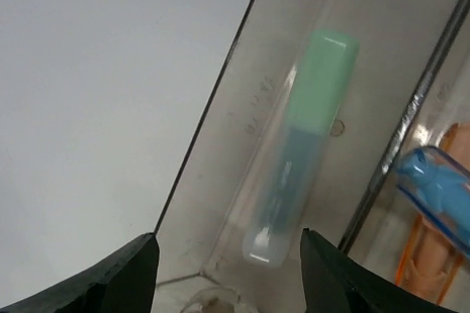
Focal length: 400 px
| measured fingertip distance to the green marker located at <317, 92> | 9.0 cm. |
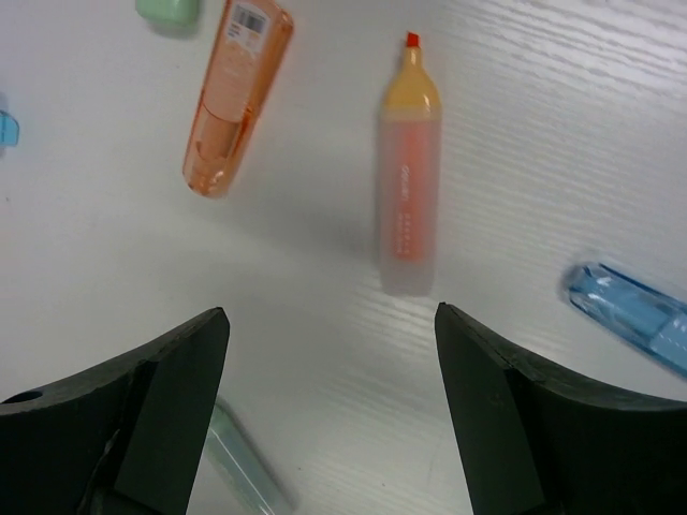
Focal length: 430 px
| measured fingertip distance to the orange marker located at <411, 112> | 8.3 cm. |
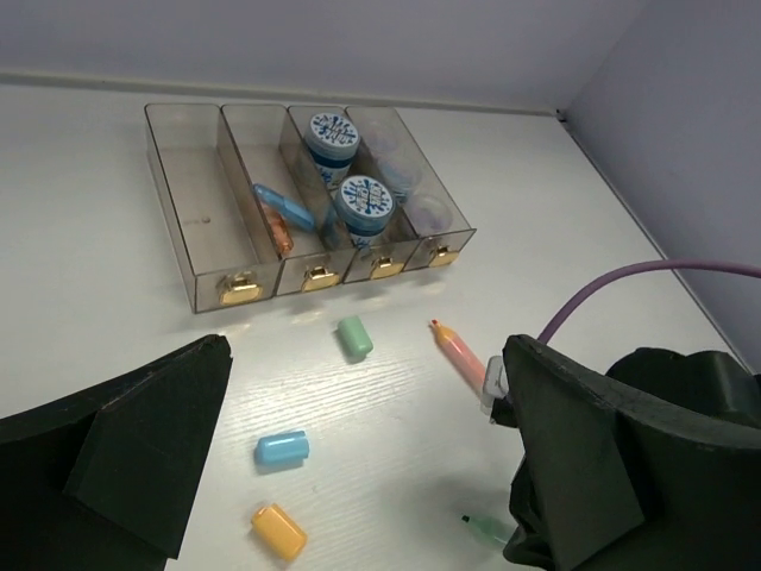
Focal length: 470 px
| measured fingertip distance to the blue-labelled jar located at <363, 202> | 36.3 cm. |
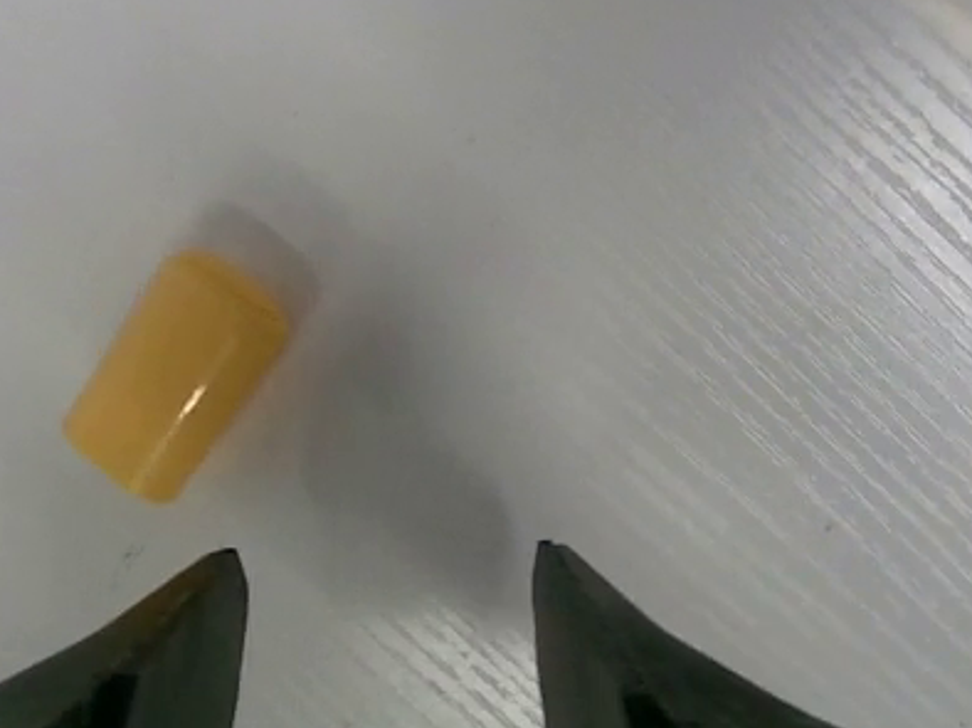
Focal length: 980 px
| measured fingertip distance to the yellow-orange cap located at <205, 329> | 4.7 cm. |
